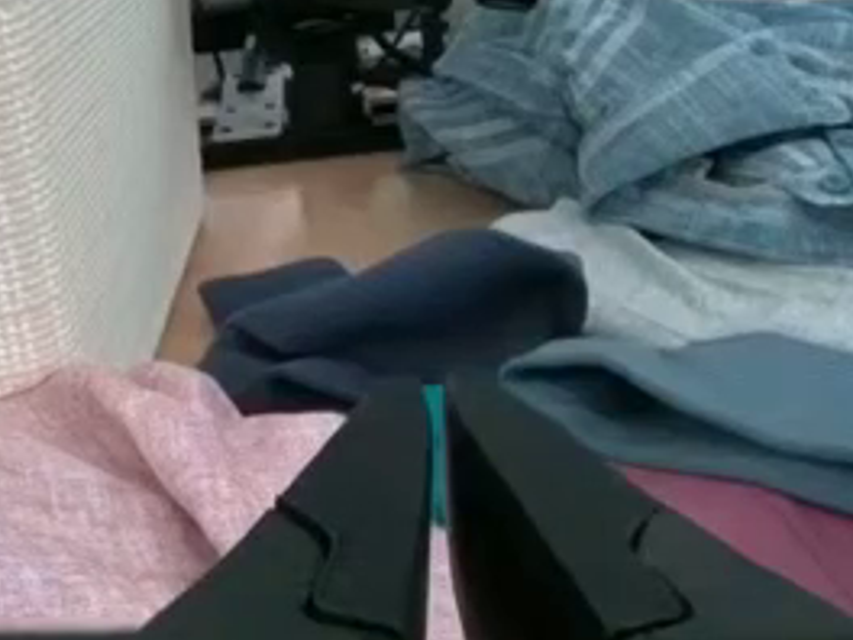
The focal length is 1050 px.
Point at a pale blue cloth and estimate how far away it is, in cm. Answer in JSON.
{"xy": [780, 130], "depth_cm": 52.7}
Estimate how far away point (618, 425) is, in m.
0.367
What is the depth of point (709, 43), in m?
0.552
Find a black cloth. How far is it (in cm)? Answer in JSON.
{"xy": [479, 295], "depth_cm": 42.9}
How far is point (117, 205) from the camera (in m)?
0.424
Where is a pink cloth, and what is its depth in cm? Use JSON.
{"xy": [27, 512], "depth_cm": 24.3}
